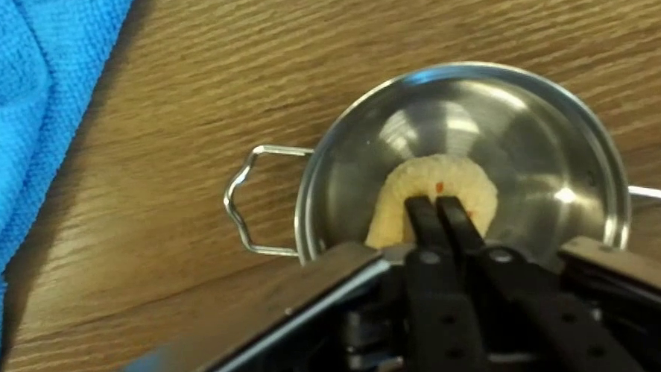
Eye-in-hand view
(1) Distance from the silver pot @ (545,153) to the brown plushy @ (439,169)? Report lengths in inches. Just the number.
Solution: 1.4
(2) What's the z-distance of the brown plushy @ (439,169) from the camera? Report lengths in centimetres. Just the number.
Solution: 18.0
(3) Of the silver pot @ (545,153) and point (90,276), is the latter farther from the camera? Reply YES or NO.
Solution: YES
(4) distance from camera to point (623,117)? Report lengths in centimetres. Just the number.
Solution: 18.9
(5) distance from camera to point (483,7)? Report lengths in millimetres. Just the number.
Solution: 183
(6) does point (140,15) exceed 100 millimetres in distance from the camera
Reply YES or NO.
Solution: YES
